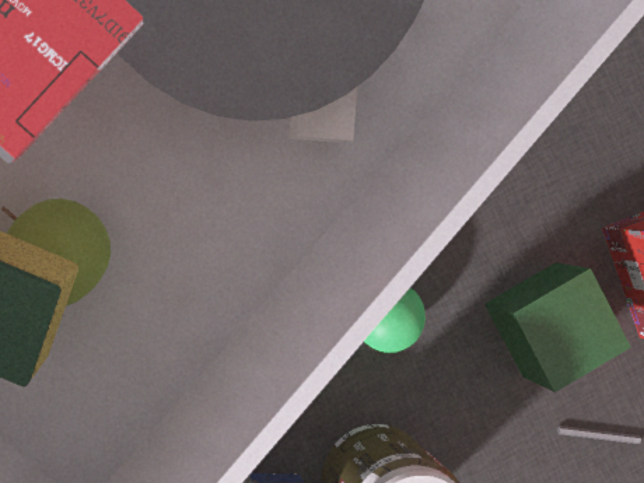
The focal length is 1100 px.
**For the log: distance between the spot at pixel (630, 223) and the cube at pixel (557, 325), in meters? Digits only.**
0.090

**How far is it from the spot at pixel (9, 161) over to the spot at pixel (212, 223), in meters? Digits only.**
0.192

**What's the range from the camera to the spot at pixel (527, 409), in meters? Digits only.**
0.707

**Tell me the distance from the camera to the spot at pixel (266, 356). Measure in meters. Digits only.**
0.553

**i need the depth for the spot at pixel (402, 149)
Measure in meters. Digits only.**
0.668

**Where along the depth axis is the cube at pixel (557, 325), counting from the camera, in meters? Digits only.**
0.651

